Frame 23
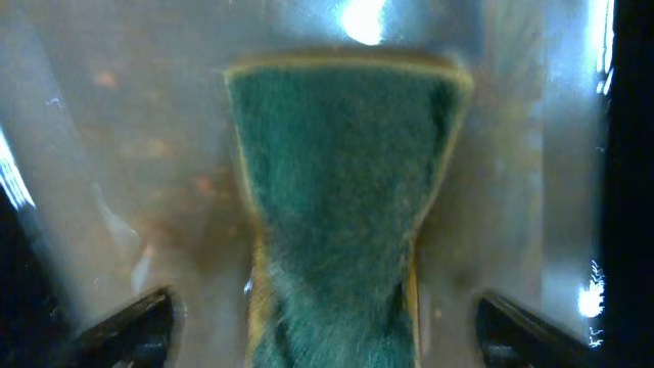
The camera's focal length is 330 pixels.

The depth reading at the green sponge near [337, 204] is 3.1 in.
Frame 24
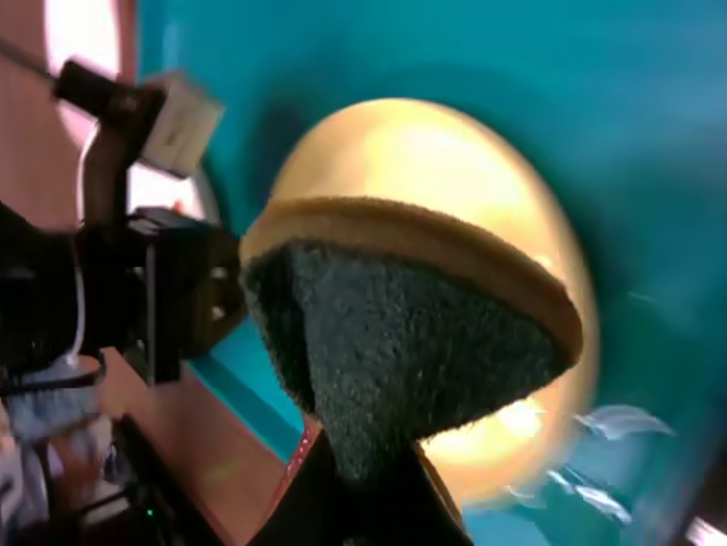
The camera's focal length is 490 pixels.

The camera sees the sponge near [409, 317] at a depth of 2.8 in.
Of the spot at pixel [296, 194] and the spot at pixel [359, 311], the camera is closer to the spot at pixel [359, 311].
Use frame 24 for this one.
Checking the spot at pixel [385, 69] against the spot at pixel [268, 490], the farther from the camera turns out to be the spot at pixel [268, 490].
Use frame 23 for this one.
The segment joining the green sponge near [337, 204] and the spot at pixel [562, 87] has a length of 2.6 in.
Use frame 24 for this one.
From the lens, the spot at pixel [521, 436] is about 8.2 in away.
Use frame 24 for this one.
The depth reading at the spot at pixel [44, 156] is 24.2 in.
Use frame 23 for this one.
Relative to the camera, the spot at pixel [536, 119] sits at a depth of 3.5 in.
